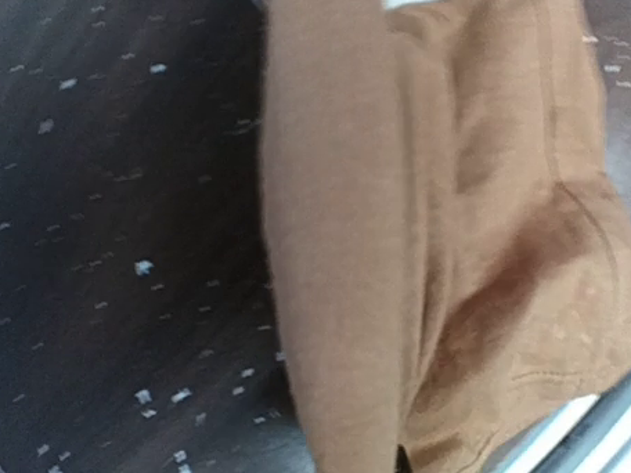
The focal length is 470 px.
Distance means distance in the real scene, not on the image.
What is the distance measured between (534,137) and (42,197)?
18.2 centimetres

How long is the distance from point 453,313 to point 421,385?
23mm

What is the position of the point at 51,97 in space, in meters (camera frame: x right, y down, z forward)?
(-0.107, -0.054, 0.162)

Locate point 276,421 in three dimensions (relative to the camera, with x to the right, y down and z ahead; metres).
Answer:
(-0.016, 0.068, 0.164)

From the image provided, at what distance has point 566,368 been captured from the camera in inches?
5.08

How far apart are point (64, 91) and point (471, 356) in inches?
6.88

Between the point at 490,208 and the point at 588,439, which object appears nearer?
the point at 490,208

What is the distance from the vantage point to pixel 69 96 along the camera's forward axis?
0.530 ft

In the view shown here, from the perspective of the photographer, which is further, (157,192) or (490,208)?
(157,192)

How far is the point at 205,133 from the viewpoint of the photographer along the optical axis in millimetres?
159

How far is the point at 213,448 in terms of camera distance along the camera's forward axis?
166mm

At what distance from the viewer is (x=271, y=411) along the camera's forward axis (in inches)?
6.44

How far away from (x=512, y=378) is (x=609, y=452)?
91 mm

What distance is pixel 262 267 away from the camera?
0.160 m

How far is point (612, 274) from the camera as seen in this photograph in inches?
4.90

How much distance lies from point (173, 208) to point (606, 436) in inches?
7.77

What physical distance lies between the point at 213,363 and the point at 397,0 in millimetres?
144

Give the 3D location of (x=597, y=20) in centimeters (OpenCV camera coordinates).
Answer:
(11.0, -8.6, 14.7)

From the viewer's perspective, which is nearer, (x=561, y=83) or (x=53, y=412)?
(x=561, y=83)

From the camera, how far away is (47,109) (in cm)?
16.2

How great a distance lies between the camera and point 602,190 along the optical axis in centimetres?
13.6
